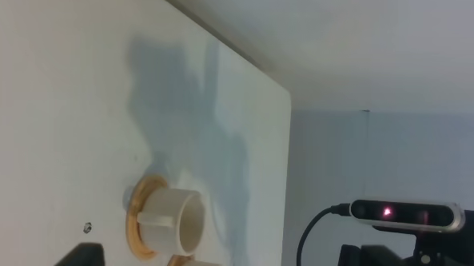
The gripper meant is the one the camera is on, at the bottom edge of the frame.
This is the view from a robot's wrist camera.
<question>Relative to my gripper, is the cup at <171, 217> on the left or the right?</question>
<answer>left</answer>
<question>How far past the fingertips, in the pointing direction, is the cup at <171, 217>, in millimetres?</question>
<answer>224</answer>
